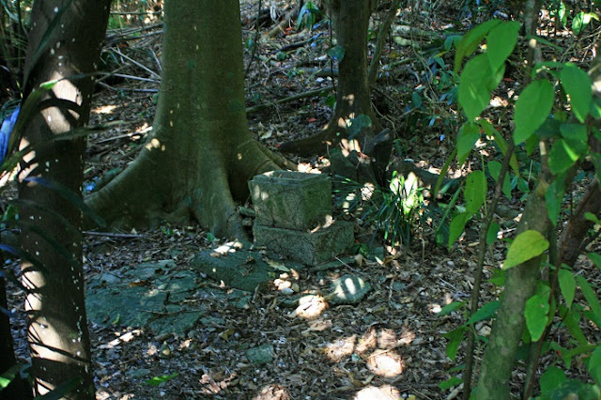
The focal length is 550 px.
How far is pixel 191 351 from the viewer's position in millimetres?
3480

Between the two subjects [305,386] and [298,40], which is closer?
[305,386]

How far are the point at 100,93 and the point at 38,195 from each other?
22.1 feet

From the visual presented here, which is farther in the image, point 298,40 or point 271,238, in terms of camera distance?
point 298,40

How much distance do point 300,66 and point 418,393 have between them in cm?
641

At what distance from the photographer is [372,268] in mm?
4469

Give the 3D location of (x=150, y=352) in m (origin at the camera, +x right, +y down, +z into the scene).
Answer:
(-0.94, 0.96, 3.44)

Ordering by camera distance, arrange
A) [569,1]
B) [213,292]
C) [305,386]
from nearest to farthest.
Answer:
[305,386] → [213,292] → [569,1]

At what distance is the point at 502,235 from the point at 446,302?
1.16 metres

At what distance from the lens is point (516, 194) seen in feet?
18.0

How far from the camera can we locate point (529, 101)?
4.20ft

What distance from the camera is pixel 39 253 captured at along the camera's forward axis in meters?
2.07

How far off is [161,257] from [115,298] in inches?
31.1

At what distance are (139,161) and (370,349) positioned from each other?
3.02 metres

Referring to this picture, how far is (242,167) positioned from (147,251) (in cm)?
125

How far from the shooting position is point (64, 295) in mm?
2113

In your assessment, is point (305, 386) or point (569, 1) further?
point (569, 1)

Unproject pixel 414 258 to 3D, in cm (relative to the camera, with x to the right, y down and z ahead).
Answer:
(96, 49, 459)

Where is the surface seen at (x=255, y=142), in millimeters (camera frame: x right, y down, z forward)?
(-460, -596, 5625)

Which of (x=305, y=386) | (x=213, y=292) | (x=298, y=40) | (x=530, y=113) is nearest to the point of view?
(x=530, y=113)

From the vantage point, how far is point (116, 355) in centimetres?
340

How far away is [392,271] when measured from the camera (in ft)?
14.5

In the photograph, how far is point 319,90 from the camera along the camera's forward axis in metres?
7.43
